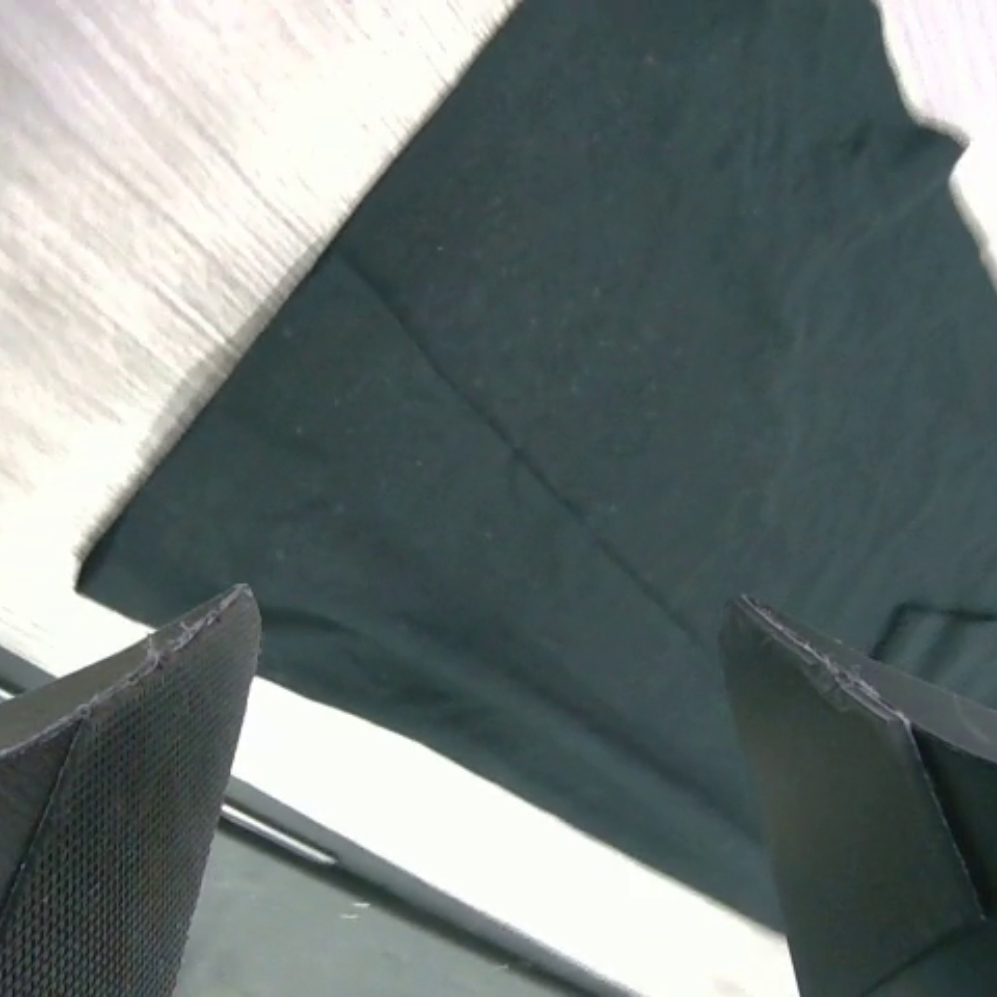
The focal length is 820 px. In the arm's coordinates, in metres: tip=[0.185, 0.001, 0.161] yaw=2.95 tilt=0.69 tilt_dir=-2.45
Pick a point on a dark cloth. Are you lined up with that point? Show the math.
Dark cloth: at (653, 347)
Where the gripper would land if lowered vertically: (288, 416)
Error right in the picture: about 0.151 m
Error up in the picture: about 0.011 m
Picture right, in the arm's axes = (cos(yaw), sin(yaw)) = (cos(2.95), sin(2.95)) = (-0.982, 0.190)
Picture up, in the arm's axes = (-sin(yaw), cos(yaw)) = (-0.190, -0.982)
Move = error right * picture right + error up * picture up = 0.151 * (-0.982, 0.190) + 0.011 * (-0.190, -0.982) = (-0.150, 0.018) m
Target = tip + move = (0.185, 0.001) + (-0.150, 0.018) = (0.035, 0.019) m
Distance to move = sqrt((-0.150)^2 + 0.018^2) = 0.151 m
Lined up (within 0.02 m)? 0.151 >= 0.02, so no
